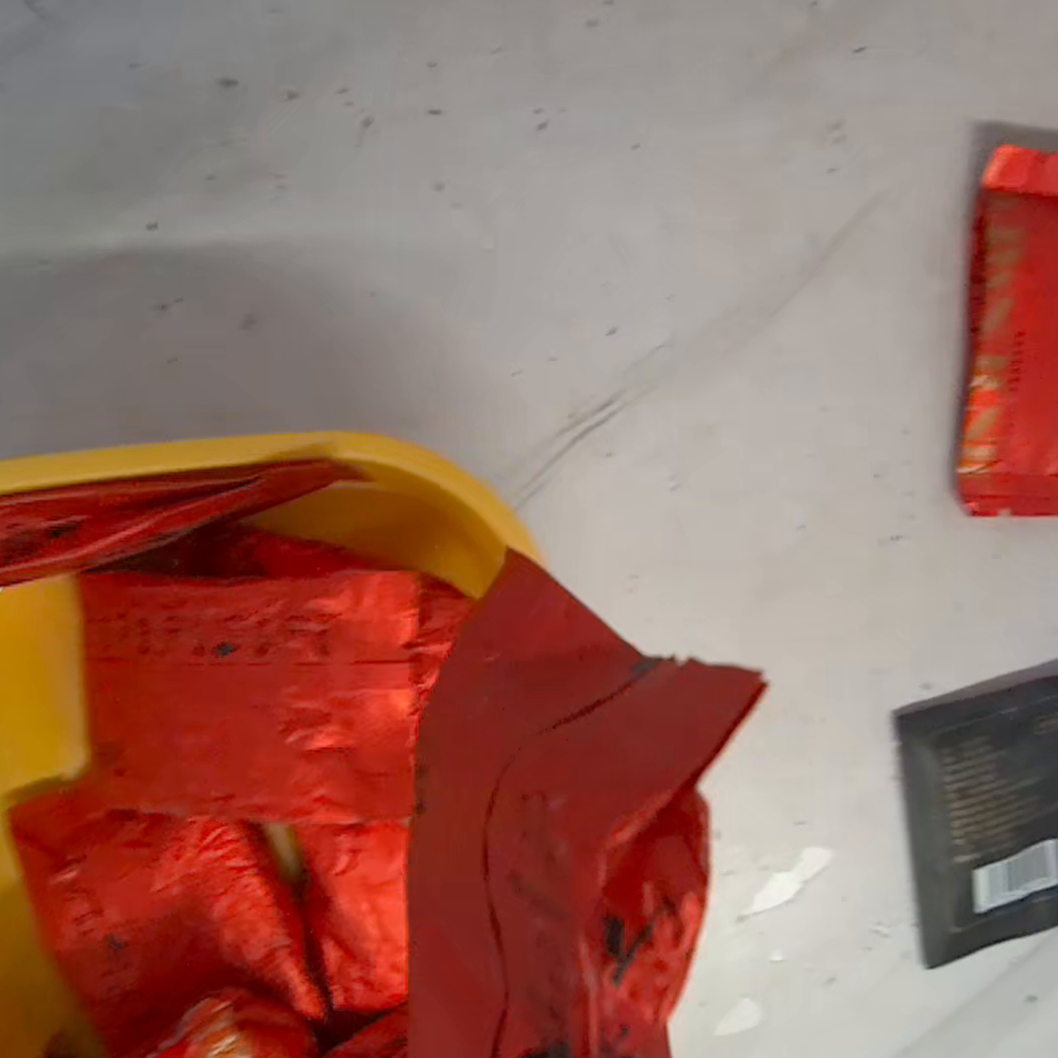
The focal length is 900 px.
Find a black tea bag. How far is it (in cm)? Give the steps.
Pixel: (999, 749)
Endpoints: (996, 686), (1024, 934)
Apparent span = sqrt((1024 - 996)^2 + (934 - 686)^2) = 250 px
Real span: about 8.8 cm
Depth = focal length * real span / apparent span = 900 * 8.8 / 250 = 31.7 cm
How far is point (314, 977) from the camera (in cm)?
25.0
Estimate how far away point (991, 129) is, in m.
0.285
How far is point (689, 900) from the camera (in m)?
0.090
